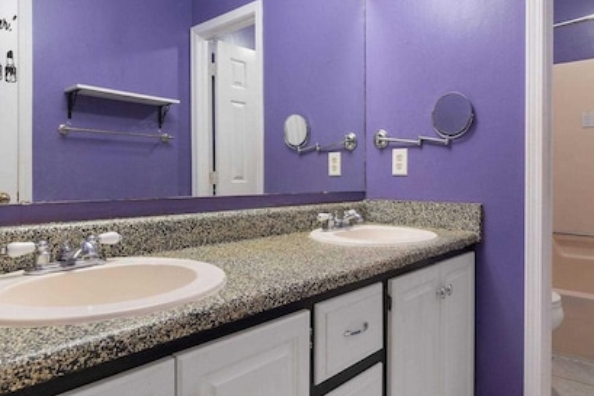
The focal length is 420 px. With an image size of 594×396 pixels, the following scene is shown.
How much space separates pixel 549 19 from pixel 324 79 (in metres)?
0.88

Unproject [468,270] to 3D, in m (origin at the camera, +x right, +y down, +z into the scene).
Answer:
(0.63, 0.26, 1.50)

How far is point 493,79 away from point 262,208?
0.99m

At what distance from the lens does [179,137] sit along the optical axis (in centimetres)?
132

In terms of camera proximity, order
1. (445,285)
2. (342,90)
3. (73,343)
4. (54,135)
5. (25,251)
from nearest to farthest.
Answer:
(73,343)
(25,251)
(54,135)
(445,285)
(342,90)

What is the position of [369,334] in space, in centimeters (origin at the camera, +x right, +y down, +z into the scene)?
(19, 34, 106)

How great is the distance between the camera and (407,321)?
1.18m

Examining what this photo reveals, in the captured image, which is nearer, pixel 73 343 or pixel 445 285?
pixel 73 343

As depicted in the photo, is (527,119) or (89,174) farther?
(527,119)

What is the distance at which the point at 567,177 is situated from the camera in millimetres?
2770

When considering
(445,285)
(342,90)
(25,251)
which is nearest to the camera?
(25,251)

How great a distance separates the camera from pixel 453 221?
1.61 m

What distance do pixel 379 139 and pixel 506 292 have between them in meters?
0.82

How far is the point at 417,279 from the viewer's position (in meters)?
1.21

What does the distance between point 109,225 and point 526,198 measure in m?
1.33

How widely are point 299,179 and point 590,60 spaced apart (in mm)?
2341

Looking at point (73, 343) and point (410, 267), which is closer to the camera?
point (73, 343)

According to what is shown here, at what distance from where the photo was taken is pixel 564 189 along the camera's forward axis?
278 centimetres

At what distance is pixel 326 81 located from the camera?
1.81m

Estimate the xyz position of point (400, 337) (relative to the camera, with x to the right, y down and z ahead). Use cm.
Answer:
(29, 38, 115)

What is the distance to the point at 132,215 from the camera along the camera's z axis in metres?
1.24

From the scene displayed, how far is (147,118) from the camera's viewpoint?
125cm

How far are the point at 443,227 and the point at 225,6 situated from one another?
45.6 inches
